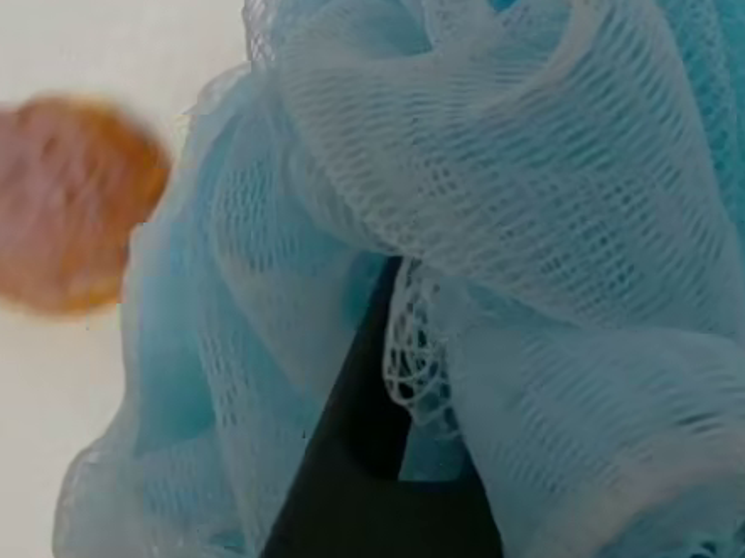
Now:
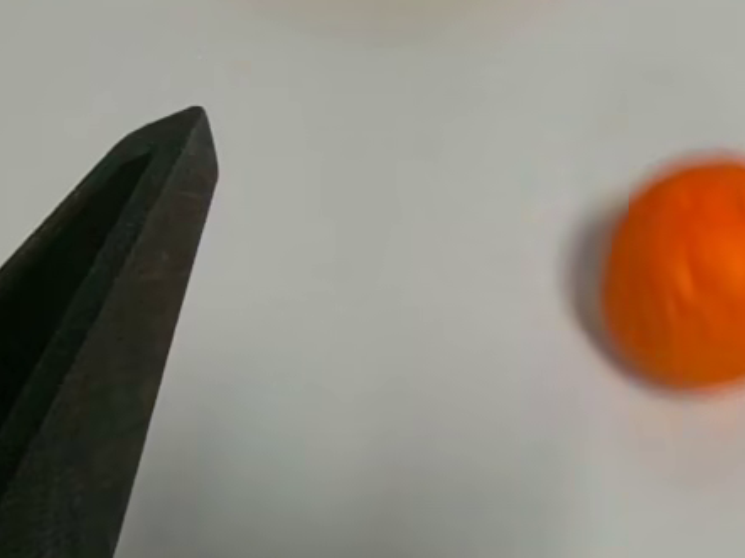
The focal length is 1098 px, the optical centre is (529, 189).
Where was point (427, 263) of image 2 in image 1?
out of view
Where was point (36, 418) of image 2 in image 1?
on the gripper
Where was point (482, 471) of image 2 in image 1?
out of view
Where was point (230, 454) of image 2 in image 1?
out of view
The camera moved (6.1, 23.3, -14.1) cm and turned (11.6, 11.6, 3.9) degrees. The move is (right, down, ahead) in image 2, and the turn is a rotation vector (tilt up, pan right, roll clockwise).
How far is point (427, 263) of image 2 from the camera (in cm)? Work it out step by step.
Match in image 1: out of view, so can't triangulate
Depth by eye ≈ 40.5 cm
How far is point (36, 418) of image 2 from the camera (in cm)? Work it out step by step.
Match in image 1: it moves with the camera, so can't triangulate
Depth by eye ≈ 7.7 cm
